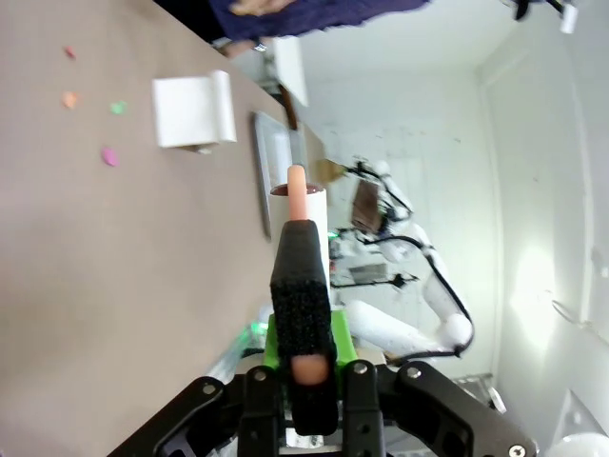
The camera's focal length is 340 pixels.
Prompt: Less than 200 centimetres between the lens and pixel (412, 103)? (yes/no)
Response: No

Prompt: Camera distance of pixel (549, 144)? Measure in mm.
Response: About 2194 millimetres

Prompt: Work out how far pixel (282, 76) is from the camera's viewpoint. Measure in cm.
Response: About 130.5 centimetres

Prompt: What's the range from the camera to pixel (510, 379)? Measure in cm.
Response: About 346.7 centimetres

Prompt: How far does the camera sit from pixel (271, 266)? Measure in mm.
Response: About 923 millimetres

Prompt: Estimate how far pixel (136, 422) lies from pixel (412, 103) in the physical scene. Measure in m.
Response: About 3.974 metres

